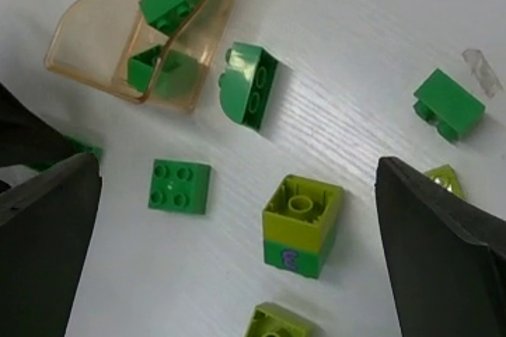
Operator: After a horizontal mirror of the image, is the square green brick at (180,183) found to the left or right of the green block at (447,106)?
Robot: right
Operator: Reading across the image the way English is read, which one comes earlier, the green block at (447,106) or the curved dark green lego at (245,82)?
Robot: the curved dark green lego
